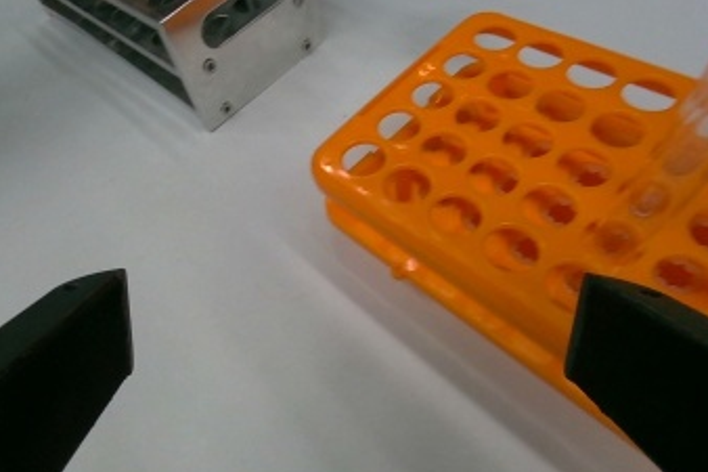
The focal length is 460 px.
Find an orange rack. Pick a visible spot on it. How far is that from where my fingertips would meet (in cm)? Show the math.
Where the fingertips would meet: pixel (337, 276), depth ~ 11.2 cm
Orange rack: pixel (478, 170), depth ~ 17.5 cm
Ahead = object depth - fingertip depth = 17.5 - 11.2 = 6.3 cm
Right of the fingertips ~ 5.9 cm
Down from the fingertips ~ -3.7 cm
Straight-line distance = sqrt(ahead**2 + right**2 + down**2) = sqrt(6.3**2 + 5.9**2 + (-3.7)**2) = 9.4 cm
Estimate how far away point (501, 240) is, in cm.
15.8
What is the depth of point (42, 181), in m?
0.290
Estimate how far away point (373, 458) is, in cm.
17.3
